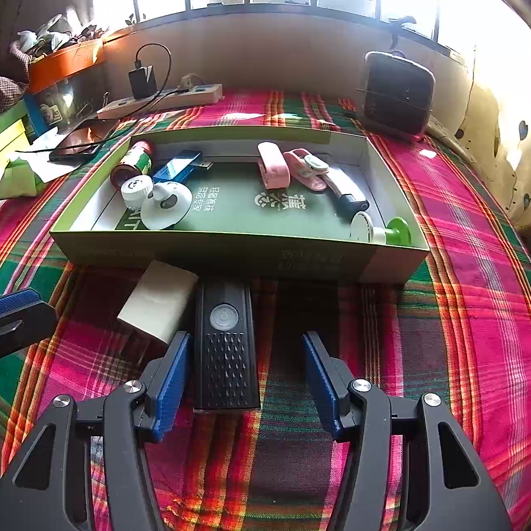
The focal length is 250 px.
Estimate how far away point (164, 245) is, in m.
0.13
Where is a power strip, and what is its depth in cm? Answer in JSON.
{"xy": [164, 99], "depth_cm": 36.0}
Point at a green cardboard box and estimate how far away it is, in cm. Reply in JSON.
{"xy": [237, 255], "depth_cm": 13.2}
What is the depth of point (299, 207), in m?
0.18
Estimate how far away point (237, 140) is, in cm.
21.5
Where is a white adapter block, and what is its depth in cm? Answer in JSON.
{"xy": [160, 302], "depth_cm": 12.0}
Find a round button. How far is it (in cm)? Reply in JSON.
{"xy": [224, 317], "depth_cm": 11.3}
